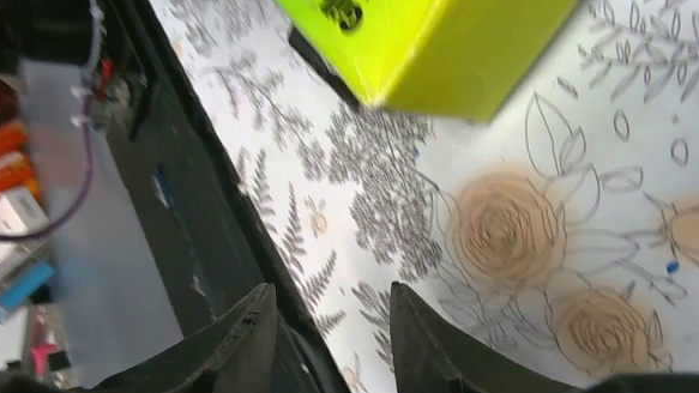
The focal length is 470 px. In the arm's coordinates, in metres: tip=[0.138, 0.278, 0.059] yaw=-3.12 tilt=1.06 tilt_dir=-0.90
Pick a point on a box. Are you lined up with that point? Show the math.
Box: at (428, 28)
Spot straight below the gripper: (423, 275)
Offset right in the picture ≈ 0.042 m
Offset up in the picture ≈ 0.070 m
Picture right, in the arm's axes = (cos(yaw), sin(yaw)) = (cos(-3.12), sin(-3.12)) = (-1.000, -0.022)
Picture up, in the arm's axes = (-sin(yaw), cos(yaw)) = (0.022, -1.000)
Move = offset right × picture right + offset up × picture up = 0.042 × (-1.000, -0.022) + 0.070 × (0.022, -1.000) = (-0.040, -0.071) m
New position = tip + move = (0.138, 0.278) + (-0.040, -0.071) = (0.098, 0.207) m
Distance to move = √((-0.040)² + (-0.071)²) = 0.081 m
Lined up (within 0.02 m)? 0.081 ≥ 0.02, so no
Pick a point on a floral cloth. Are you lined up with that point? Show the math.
Floral cloth: at (556, 228)
Spot straight below the gripper: (423, 275)
Offset right in the picture ≈ 0.050 m
Offset up in the picture ≈ 0.021 m
Picture right, in the arm's axes = (cos(yaw), sin(yaw)) = (cos(-3.12), sin(-3.12)) = (-1.000, -0.022)
Picture up, in the arm's axes = (-sin(yaw), cos(yaw)) = (0.022, -1.000)
Move = offset right × picture right + offset up × picture up = 0.050 × (-1.000, -0.022) + 0.021 × (0.022, -1.000) = (-0.050, -0.022) m
New position = tip + move = (0.138, 0.278) + (-0.050, -0.022) = (0.088, 0.256) m
Distance to move = √((-0.050)² + (-0.022)²) = 0.055 m
Lined up (within 0.02 m)? 0.055 ≥ 0.02, so no
